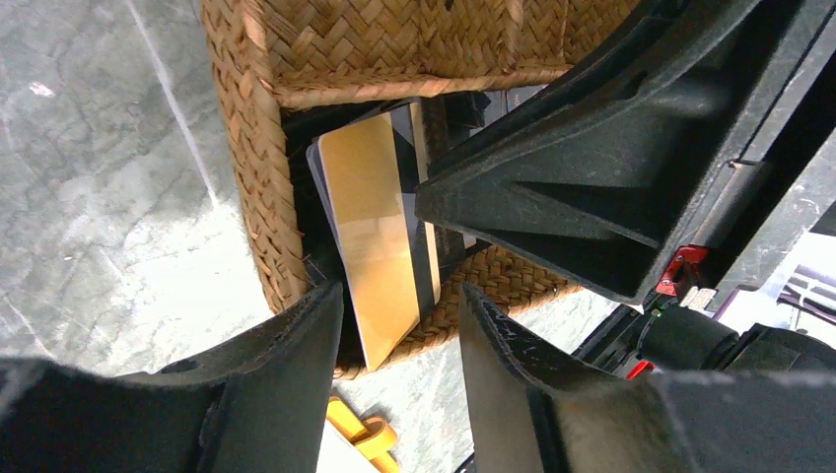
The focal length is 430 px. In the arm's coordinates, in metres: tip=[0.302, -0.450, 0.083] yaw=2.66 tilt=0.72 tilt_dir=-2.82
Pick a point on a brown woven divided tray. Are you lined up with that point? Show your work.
Brown woven divided tray: pixel (306, 53)
Where the gripper would land if lowered vertically: (384, 276)
Offset right in the image ≈ -0.008 m
Offset up in the image ≈ 0.076 m
Image right, in the arm's axes = (cos(yaw), sin(yaw)) = (cos(2.66), sin(2.66)) = (-0.886, 0.463)
Image up, in the arm's axes = (-sin(yaw), cos(yaw)) = (-0.463, -0.886)
Move = offset right × image right + offset up × image up = -0.008 × (-0.886, 0.463) + 0.076 × (-0.463, -0.886) = (-0.028, -0.071) m
Goal = tip + move = (0.302, -0.450) + (-0.028, -0.071) = (0.274, -0.521) m
Length of the move = √((-0.028)² + (-0.071)²) = 0.076 m
Lined up (within 0.02 m)? 0.076 ≥ 0.02, so no
